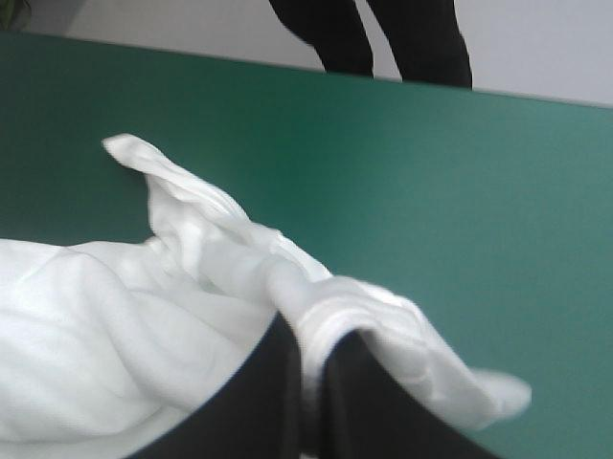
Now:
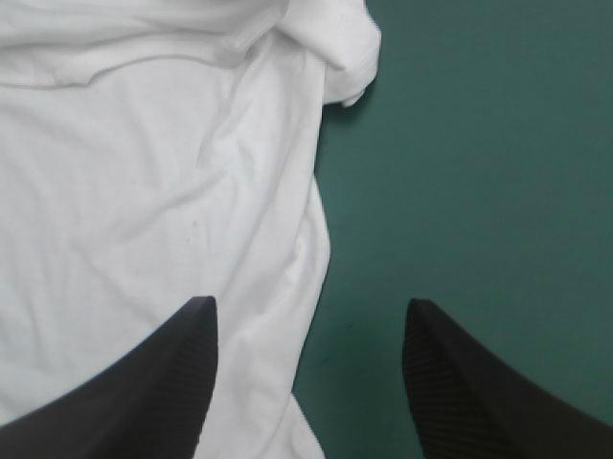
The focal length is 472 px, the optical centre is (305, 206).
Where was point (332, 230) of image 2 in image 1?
out of view
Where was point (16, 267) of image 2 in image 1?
out of view
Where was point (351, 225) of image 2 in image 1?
out of view
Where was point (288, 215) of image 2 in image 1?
out of view
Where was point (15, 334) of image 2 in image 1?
out of view
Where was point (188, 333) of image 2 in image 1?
on the gripper
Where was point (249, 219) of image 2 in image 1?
out of view
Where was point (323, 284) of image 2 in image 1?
out of view
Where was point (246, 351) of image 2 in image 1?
out of view
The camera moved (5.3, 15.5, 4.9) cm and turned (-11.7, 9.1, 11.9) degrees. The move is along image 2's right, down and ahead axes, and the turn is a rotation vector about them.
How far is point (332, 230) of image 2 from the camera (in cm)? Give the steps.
Same point in image 1: out of view, so can't triangulate
Depth ≈ 38.5 cm
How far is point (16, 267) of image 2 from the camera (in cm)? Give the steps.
Same point in image 1: out of view, so can't triangulate
Depth ≈ 38.0 cm
